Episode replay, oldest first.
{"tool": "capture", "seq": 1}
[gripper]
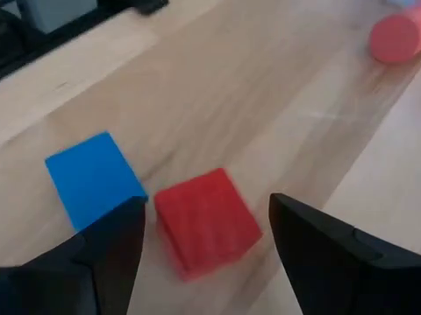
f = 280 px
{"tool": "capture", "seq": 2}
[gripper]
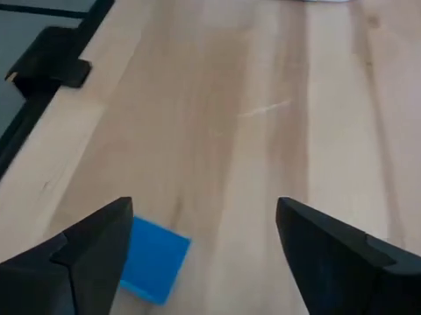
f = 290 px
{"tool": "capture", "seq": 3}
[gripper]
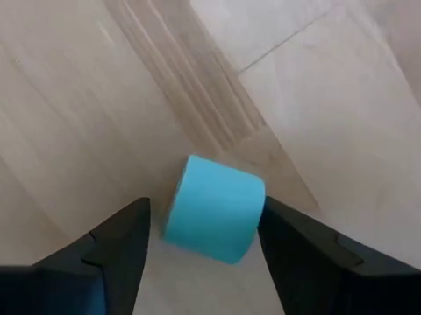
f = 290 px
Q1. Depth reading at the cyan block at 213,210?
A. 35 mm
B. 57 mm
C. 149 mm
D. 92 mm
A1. D

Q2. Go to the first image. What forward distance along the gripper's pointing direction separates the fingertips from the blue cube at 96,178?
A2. 8 mm

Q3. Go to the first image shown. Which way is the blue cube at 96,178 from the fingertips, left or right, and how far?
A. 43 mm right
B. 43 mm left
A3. B

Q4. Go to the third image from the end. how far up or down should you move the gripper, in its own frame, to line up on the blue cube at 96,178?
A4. 8 mm up

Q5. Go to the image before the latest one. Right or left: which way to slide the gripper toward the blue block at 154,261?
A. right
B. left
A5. B

